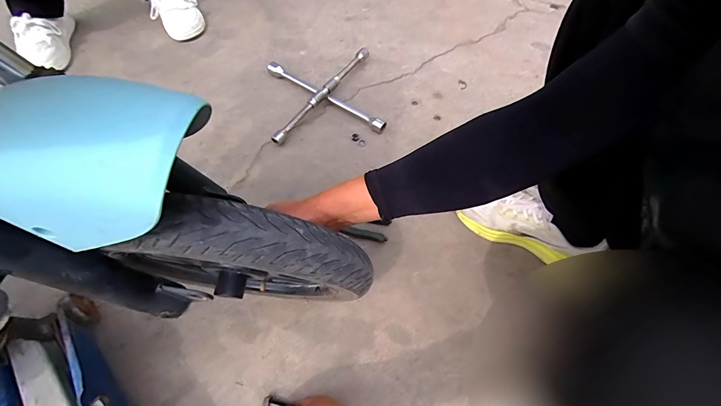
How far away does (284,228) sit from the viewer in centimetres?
30.3

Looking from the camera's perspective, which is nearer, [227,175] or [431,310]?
[431,310]

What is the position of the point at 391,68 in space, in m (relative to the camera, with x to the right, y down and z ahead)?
(0.083, -0.354, 0.887)

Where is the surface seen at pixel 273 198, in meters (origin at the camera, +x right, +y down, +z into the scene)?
(-0.180, -0.010, 0.694)

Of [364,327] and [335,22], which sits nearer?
[364,327]

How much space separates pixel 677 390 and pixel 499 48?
36.22 inches

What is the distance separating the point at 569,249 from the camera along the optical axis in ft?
1.79

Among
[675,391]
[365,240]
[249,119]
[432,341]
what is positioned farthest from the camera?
[249,119]

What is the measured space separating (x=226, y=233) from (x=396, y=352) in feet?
1.26

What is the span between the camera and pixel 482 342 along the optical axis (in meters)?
0.54

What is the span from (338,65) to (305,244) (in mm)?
702

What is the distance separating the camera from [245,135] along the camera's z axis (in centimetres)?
77.9

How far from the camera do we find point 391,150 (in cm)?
75.7

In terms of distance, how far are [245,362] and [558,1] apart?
4.150 feet

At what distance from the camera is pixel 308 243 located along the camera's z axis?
310mm

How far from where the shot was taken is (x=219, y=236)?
279 millimetres

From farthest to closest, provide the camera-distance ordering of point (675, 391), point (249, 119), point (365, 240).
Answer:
point (249, 119) → point (365, 240) → point (675, 391)

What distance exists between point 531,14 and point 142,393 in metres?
1.29

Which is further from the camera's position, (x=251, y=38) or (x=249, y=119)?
(x=251, y=38)

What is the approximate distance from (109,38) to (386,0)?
806 millimetres

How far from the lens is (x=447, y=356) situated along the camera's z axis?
54.1 cm

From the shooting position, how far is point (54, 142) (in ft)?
0.65

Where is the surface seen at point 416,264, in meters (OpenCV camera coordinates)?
(0.103, 0.114, 0.622)
